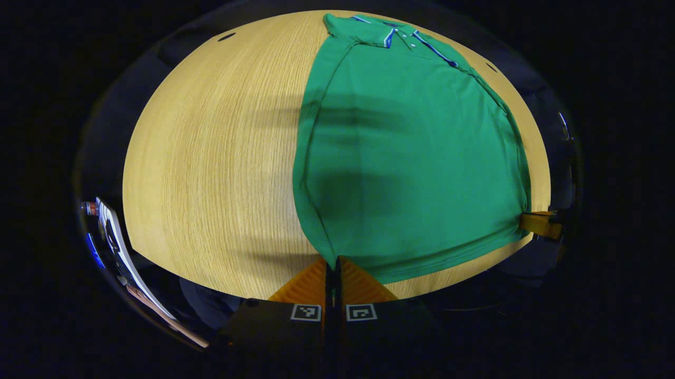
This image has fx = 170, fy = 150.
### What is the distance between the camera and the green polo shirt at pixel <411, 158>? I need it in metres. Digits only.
0.153

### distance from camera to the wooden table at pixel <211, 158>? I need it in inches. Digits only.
5.7

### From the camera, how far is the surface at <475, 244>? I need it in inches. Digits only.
6.3

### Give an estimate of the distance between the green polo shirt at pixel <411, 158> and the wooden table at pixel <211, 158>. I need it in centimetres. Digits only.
21.1

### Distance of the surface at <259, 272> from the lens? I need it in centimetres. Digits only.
14.1

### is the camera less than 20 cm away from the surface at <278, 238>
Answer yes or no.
yes

